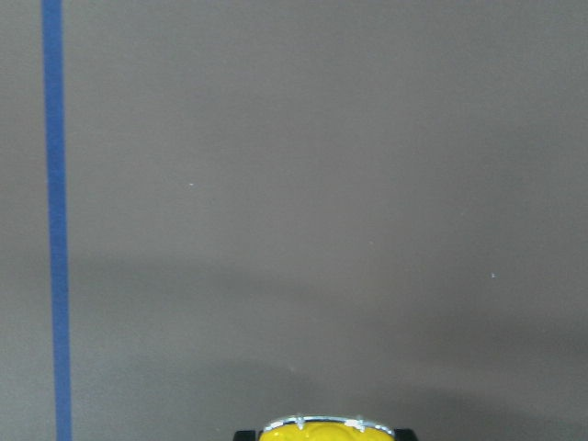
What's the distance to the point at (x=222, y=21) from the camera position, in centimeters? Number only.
21.7
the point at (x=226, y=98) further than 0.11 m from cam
Yep.
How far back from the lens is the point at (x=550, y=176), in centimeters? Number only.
22.1
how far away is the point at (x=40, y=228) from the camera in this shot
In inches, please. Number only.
9.8
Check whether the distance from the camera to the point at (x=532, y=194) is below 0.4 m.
Yep.
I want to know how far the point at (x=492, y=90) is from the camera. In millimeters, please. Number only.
214
